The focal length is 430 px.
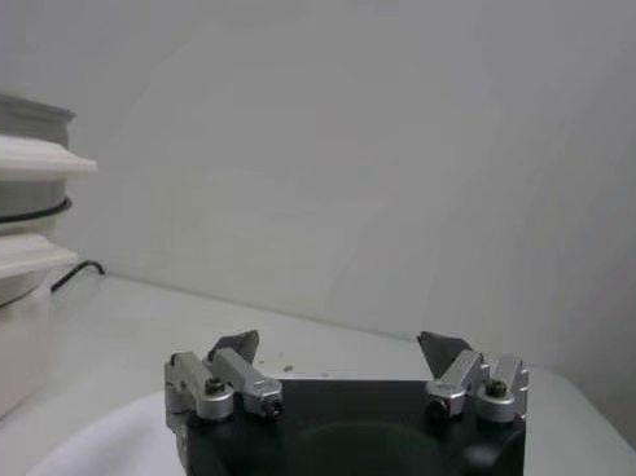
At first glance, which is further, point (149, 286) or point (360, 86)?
point (149, 286)

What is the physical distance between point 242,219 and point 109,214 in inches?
8.11

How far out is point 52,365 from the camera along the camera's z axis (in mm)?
379

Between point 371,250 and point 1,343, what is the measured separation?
0.409 metres

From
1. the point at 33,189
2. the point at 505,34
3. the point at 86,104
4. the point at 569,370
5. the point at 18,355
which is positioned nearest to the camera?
the point at 33,189

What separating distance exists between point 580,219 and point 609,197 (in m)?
0.041

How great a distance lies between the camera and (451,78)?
522mm

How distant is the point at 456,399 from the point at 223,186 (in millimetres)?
496

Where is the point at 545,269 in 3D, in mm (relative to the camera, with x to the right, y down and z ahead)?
(293, 41, 540)

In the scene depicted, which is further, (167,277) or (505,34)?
(167,277)

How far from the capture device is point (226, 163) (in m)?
0.586

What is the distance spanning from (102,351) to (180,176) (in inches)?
10.58

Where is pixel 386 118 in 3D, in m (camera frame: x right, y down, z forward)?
(0.088, -0.153, 0.542)

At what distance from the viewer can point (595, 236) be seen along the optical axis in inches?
20.66

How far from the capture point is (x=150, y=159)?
0.604 meters

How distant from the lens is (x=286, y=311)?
1.971 feet

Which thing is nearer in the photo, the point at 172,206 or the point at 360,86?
the point at 360,86

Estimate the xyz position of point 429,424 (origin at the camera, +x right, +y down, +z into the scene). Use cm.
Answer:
(3.7, 6.2, 13.9)

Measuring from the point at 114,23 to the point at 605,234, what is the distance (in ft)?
2.334

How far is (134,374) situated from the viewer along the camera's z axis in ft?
1.273

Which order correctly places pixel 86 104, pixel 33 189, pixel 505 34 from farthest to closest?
pixel 86 104
pixel 505 34
pixel 33 189

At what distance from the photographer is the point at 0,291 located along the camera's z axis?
26.6 centimetres

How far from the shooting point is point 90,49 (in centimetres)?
60.2
